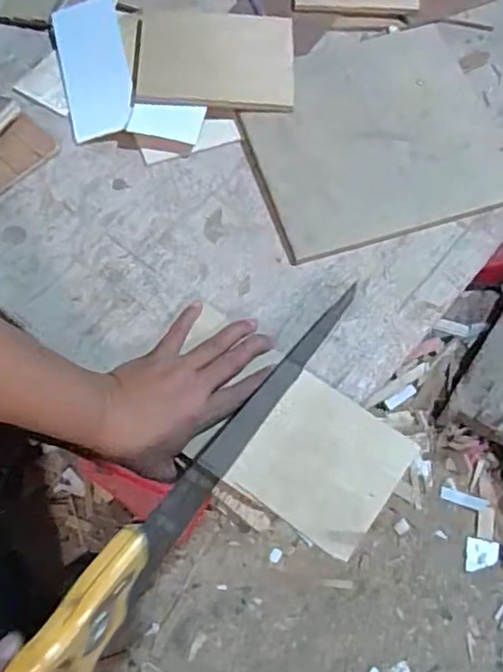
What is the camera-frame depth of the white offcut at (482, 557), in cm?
114.9
